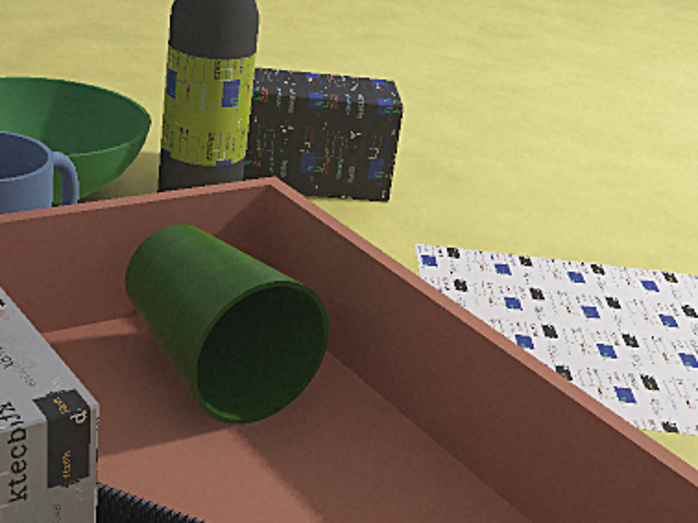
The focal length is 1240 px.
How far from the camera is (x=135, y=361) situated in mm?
673

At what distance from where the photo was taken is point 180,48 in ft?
2.675

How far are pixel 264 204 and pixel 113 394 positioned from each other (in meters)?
0.161

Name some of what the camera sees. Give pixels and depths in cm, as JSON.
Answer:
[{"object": "box", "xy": [324, 133], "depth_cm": 90.2}, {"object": "cup", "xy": [246, 340], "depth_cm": 67.3}]

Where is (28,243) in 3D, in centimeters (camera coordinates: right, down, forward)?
(-17.1, -1.0, 65.5)

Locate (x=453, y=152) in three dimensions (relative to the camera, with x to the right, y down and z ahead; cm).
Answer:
(8.7, -9.1, 104.9)

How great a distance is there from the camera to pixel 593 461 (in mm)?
554

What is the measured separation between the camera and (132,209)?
2.248 feet

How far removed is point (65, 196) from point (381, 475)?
27.0 centimetres

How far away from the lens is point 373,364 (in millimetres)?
678

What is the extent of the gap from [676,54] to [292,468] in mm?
984

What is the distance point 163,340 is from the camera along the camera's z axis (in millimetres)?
627

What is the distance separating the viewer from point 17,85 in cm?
91.5

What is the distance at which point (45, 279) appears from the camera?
26.43 inches
